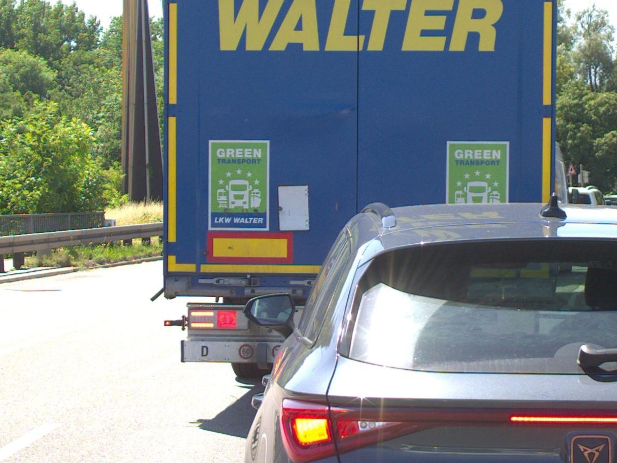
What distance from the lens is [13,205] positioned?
43.4 m

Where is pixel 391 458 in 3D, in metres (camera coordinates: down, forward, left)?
(0.55, 4.33, -0.20)

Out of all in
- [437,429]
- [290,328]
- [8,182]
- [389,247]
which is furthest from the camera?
[8,182]

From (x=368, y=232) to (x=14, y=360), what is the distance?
1083 centimetres

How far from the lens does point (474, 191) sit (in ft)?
37.8

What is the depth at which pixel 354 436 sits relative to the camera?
4.21 meters

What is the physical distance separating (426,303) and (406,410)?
406 mm

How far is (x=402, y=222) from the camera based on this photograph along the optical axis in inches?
236

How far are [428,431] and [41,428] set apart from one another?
24.8ft

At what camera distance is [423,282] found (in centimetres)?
470

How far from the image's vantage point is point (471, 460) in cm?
423

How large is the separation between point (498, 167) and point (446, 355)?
23.4 ft

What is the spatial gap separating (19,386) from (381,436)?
391 inches

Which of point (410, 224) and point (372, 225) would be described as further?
point (372, 225)

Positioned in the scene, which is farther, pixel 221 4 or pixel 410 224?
pixel 221 4

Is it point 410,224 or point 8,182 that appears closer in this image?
point 410,224

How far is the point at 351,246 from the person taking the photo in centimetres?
609

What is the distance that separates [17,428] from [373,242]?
6.51m

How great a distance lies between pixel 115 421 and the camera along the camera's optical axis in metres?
11.7

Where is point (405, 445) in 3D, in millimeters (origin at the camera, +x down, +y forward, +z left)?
(509, 4289, -234)

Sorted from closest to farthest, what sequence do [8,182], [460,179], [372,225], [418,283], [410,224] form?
[418,283], [410,224], [372,225], [460,179], [8,182]

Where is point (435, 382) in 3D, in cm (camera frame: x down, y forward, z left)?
(36, 429, -30)

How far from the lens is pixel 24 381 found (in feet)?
47.0
